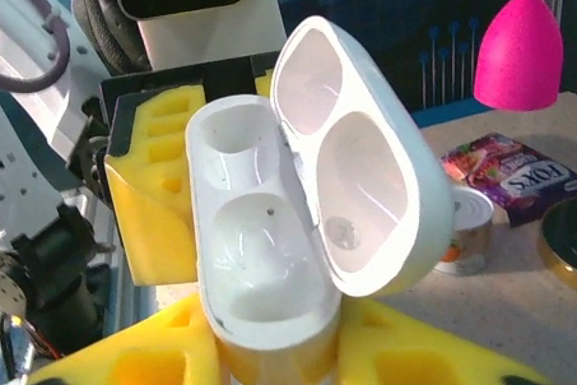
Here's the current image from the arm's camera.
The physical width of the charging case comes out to 43 mm.
